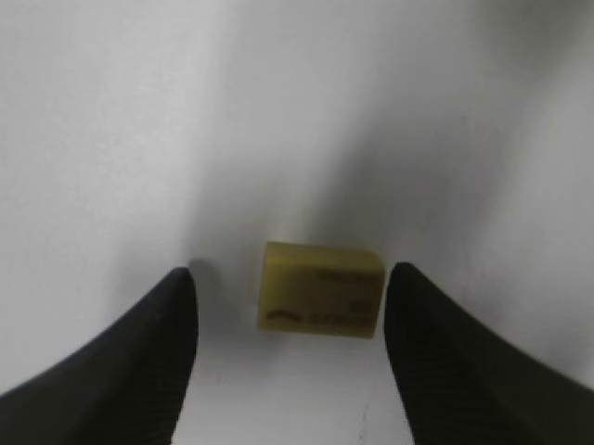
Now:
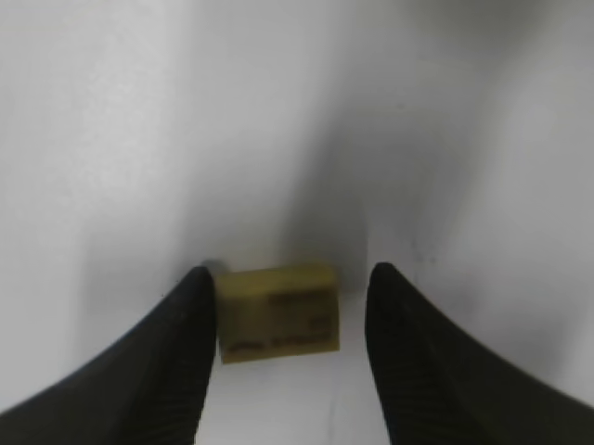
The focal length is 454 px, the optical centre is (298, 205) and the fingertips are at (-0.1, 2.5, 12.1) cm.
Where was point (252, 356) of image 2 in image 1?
[291, 327]
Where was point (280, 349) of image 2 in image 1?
[318, 326]
